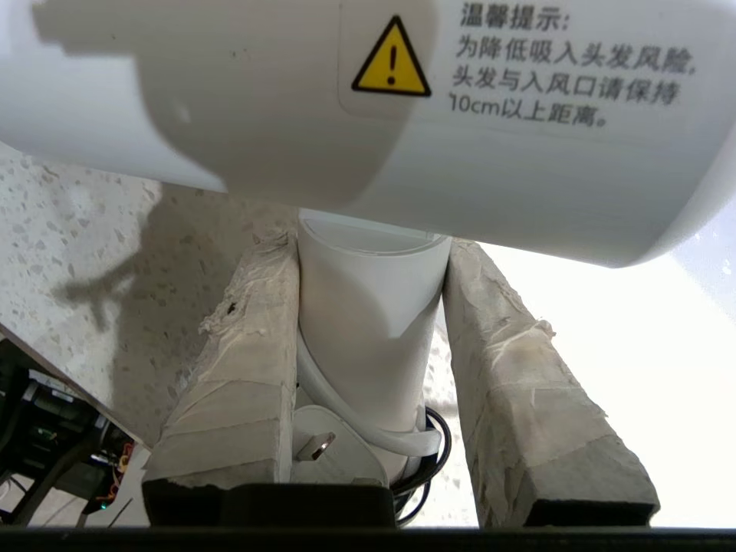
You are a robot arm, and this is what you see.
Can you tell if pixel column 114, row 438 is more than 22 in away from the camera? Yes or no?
Yes.
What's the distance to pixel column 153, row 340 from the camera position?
Around 21.9 cm.
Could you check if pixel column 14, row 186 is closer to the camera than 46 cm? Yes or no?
Yes.
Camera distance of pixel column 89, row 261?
Around 20.6 cm.
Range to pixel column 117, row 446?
Around 89.9 cm.
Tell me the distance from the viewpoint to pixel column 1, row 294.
Around 20.7 cm.
